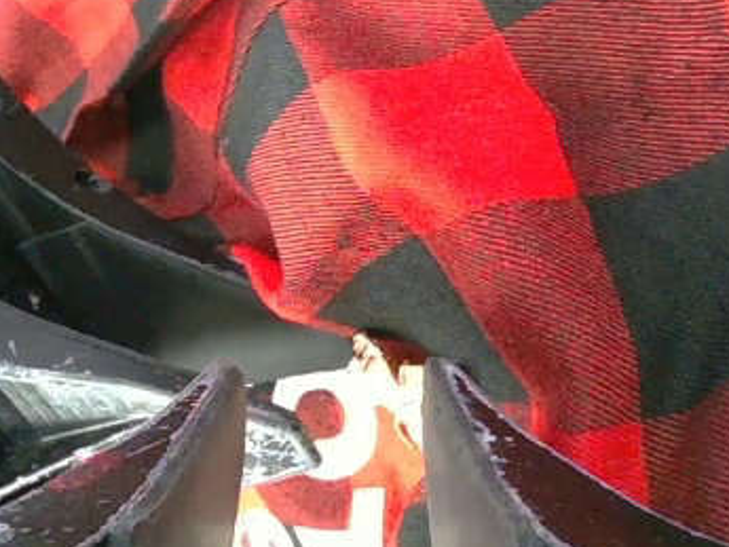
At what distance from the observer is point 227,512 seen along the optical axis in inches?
4.83

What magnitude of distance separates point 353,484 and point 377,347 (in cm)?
5.9

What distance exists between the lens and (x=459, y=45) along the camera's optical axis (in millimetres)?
157

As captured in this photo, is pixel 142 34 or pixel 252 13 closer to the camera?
pixel 252 13

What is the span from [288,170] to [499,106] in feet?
0.136

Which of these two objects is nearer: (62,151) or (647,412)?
(647,412)

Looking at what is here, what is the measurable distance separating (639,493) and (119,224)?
13.3cm

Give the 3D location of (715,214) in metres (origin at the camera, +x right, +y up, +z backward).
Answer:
(0.058, 0.010, -0.137)

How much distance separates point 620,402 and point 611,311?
1.5 centimetres

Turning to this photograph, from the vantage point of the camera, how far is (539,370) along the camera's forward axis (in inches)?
5.47

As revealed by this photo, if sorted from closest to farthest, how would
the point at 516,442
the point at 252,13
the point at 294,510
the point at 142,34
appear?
the point at 516,442
the point at 252,13
the point at 142,34
the point at 294,510

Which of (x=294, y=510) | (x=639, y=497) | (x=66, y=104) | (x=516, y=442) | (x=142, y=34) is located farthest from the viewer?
(x=66, y=104)

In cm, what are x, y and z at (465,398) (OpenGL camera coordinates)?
(1.5, -1.8, -12.2)

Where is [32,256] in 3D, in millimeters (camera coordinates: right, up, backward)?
(-85, 4, -210)

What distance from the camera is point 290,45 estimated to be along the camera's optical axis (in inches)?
6.43

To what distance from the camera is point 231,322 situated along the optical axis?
0.676 ft

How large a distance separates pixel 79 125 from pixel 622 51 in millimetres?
164

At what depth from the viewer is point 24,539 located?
2.83 inches

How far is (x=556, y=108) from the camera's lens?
148 mm

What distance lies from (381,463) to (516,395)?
6.7 centimetres

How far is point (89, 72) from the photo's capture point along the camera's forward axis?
24.3cm

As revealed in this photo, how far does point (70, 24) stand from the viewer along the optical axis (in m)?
0.245

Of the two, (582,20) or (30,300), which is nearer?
(582,20)
